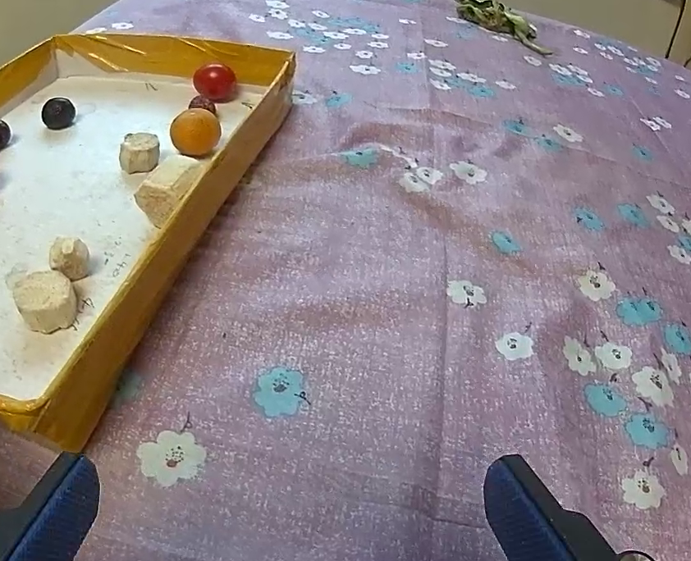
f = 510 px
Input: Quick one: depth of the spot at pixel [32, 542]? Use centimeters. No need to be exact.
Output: I'd estimate 7 cm.
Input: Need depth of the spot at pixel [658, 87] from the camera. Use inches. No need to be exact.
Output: It's 22 in away.
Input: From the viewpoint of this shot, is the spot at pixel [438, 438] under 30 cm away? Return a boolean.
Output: true
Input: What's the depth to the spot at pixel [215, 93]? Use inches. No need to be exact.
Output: 14 in.
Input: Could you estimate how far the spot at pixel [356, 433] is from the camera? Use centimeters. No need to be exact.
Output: 19 cm.
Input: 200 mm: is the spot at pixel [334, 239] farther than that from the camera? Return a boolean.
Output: true
